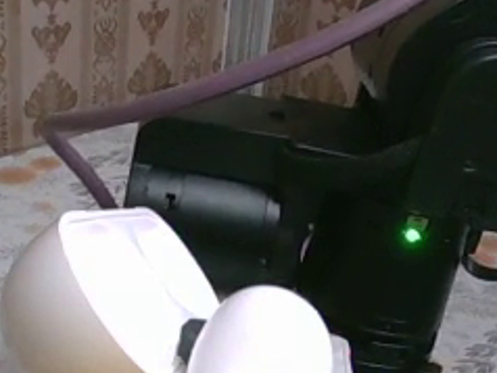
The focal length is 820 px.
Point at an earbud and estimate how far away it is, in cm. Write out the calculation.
Pixel: (259, 363)
Edges: (191, 355), (333, 362)
Apparent span = sqrt((333 - 191)**2 + (362 - 355)**2) = 142 px
True span ~ 1.5 cm
Depth = focal length * true span / apparent span = 820 * 1.5 / 142 = 8.7 cm
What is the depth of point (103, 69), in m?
0.884
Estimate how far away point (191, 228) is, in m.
0.272
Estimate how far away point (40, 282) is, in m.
0.079
